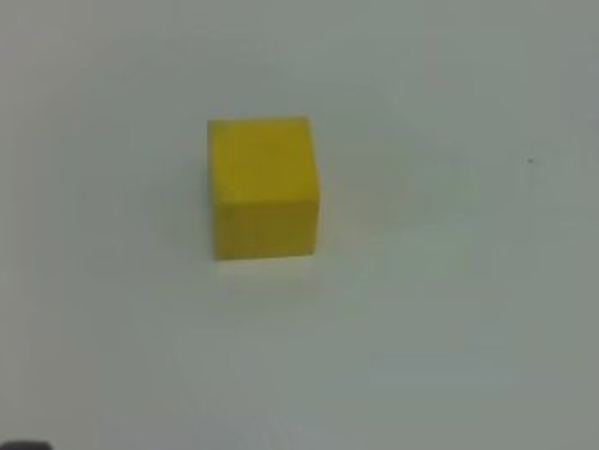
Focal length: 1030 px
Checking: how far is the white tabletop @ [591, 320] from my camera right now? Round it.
40 cm
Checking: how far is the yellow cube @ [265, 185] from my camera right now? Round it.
38 cm
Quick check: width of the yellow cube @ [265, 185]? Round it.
4 cm
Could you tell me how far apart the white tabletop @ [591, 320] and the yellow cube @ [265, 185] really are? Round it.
13 cm
